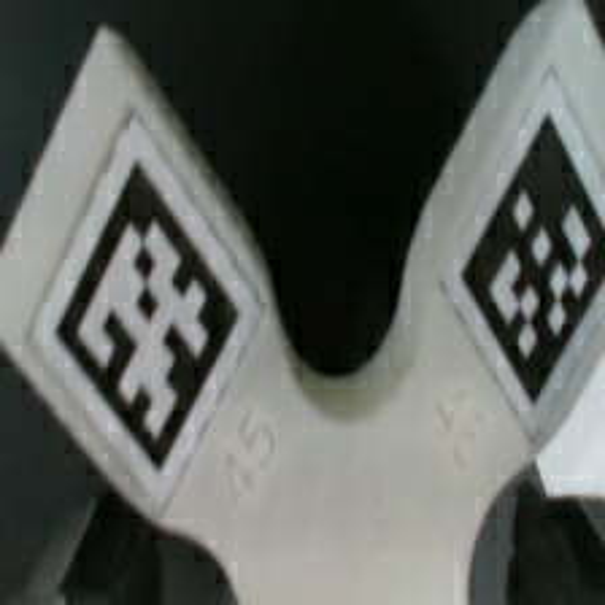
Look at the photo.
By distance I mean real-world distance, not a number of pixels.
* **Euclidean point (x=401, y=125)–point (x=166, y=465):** 3 inches.
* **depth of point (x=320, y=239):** 4 inches.
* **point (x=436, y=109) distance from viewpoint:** 4 inches.
